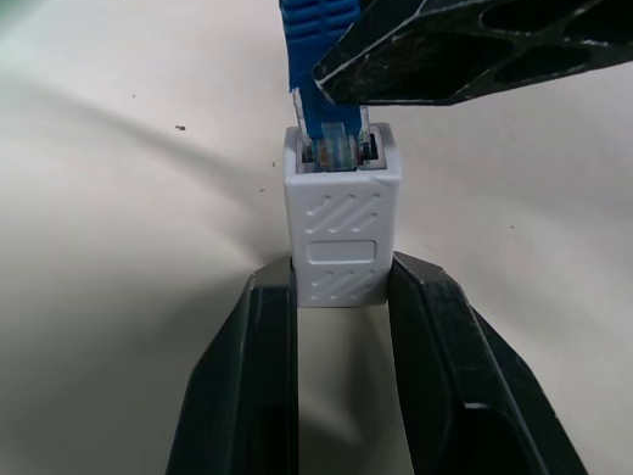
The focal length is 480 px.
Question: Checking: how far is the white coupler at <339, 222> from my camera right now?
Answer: 0.09 meters

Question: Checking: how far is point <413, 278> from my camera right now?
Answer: 0.08 meters

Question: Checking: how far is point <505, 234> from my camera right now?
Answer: 0.12 meters

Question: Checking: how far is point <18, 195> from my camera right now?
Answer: 0.11 meters

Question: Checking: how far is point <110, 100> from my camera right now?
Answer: 0.14 meters

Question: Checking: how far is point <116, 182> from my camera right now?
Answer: 0.12 meters

